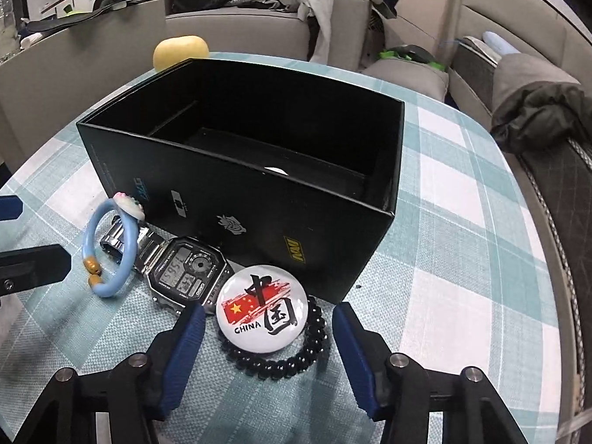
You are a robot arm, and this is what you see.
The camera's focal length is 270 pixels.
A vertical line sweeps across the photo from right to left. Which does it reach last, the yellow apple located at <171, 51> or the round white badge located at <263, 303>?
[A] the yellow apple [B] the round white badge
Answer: [A] the yellow apple
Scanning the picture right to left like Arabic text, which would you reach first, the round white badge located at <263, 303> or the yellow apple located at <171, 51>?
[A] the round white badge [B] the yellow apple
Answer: [A] the round white badge
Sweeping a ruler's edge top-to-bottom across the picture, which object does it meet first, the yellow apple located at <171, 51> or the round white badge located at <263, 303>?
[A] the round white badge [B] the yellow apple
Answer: [B] the yellow apple
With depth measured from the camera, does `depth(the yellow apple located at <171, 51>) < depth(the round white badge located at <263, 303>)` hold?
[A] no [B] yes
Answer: [A] no
